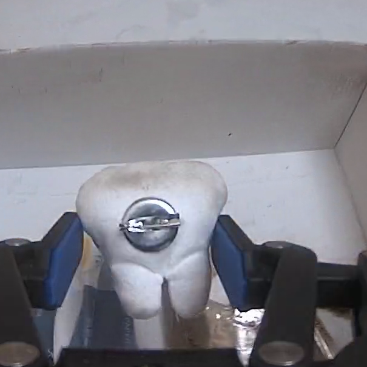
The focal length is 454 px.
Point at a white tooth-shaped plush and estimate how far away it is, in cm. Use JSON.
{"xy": [154, 227], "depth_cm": 13.8}
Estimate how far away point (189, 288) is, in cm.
14.0
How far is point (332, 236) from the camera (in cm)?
29.3
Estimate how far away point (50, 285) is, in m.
0.103
